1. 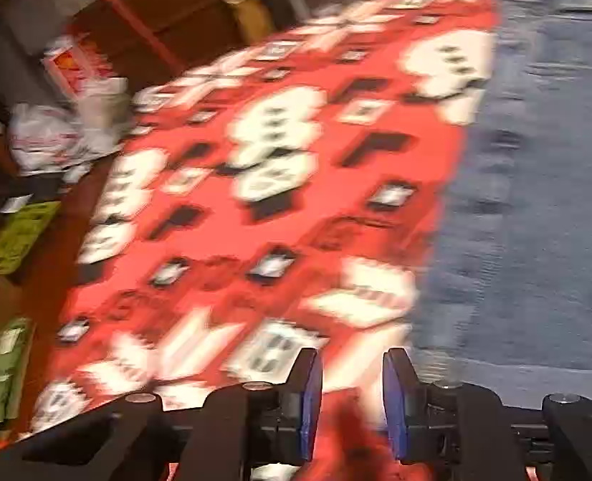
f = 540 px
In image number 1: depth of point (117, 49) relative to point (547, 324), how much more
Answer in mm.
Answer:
1564 mm
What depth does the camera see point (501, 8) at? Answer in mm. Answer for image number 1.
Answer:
331 mm
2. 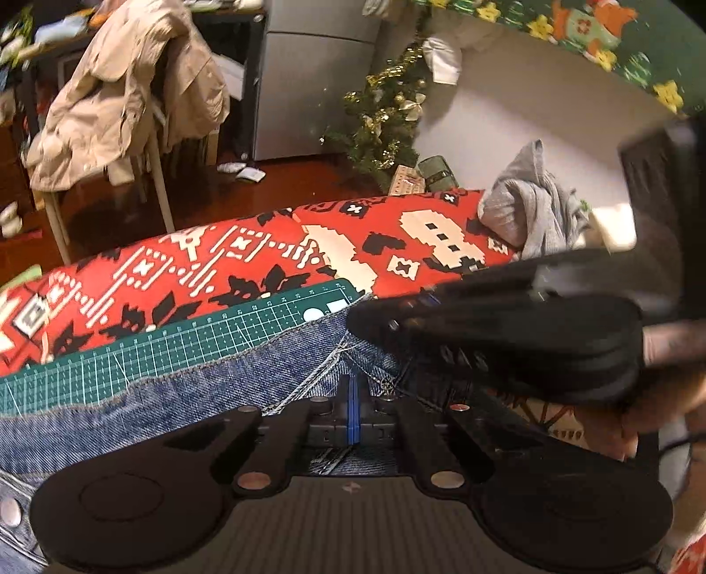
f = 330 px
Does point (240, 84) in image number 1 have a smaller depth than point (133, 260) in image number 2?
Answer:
no
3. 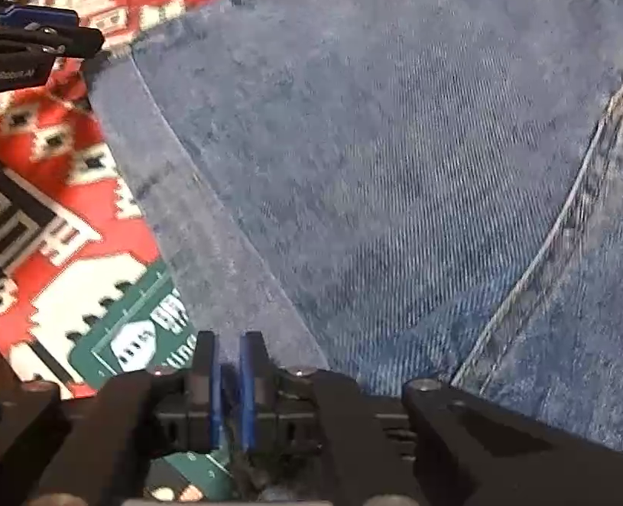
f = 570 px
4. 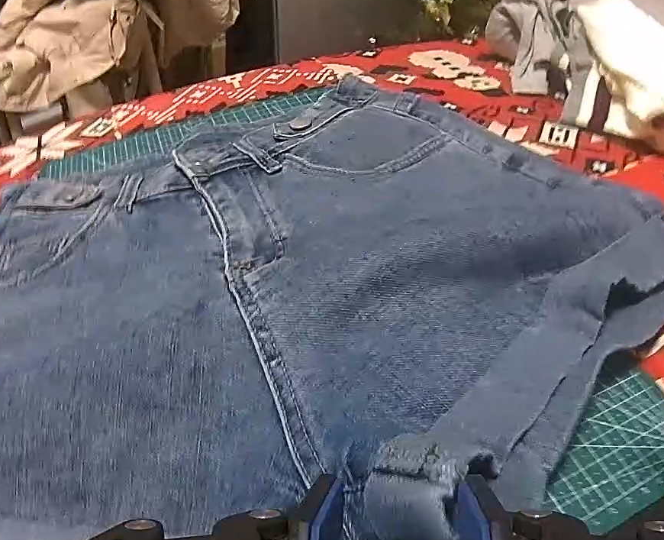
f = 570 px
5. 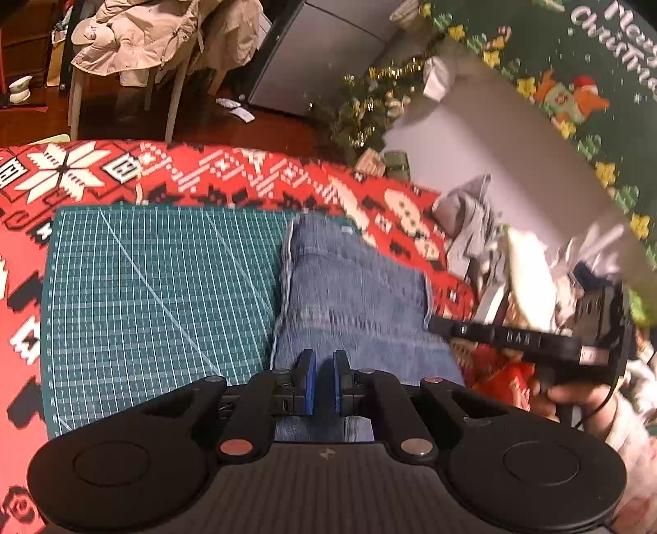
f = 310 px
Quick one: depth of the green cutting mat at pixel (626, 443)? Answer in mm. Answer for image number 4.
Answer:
224 mm
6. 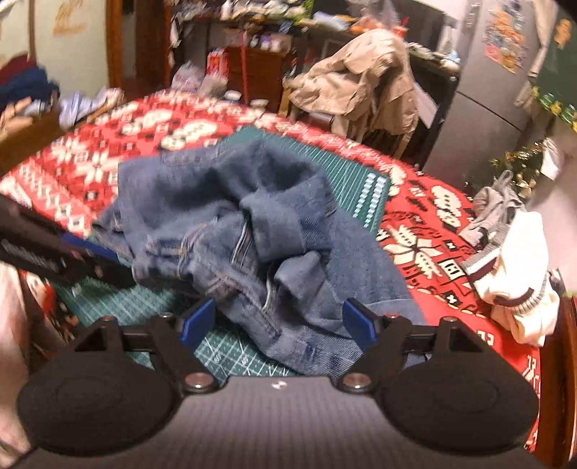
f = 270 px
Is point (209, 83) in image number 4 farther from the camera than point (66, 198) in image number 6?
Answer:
yes
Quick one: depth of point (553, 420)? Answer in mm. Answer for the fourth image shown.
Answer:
228 mm
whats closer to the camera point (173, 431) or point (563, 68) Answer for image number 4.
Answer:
point (173, 431)
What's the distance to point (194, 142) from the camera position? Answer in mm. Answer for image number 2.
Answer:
1152 mm
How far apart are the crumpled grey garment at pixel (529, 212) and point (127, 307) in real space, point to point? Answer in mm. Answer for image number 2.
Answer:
342 mm
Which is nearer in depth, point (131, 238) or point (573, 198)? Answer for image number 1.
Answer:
point (573, 198)
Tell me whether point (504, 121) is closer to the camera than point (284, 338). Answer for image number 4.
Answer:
no
